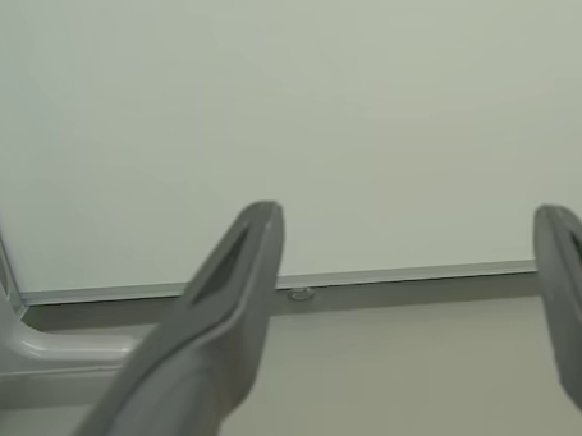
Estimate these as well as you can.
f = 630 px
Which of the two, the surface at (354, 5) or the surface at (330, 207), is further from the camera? the surface at (330, 207)
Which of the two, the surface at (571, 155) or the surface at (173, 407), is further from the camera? the surface at (571, 155)
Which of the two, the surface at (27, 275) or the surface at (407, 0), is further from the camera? the surface at (27, 275)
